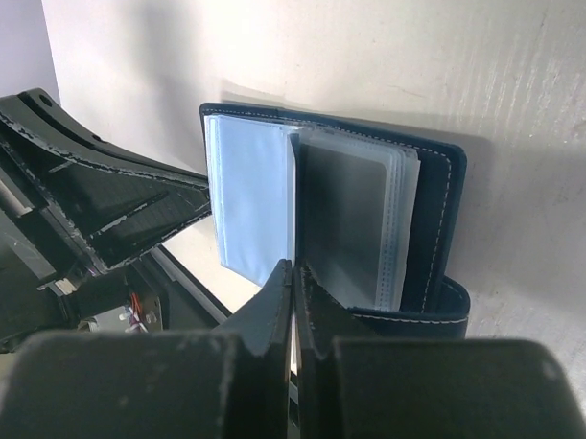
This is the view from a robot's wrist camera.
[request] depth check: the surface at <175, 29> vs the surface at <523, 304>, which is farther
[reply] the surface at <175, 29>
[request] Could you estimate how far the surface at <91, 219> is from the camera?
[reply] 8.0 inches
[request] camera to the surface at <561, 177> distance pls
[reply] 3.9 inches
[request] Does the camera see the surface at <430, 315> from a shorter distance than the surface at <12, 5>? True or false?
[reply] true
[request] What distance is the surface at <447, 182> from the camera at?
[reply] 4.6 inches
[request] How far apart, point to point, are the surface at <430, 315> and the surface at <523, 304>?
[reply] 1.2 inches
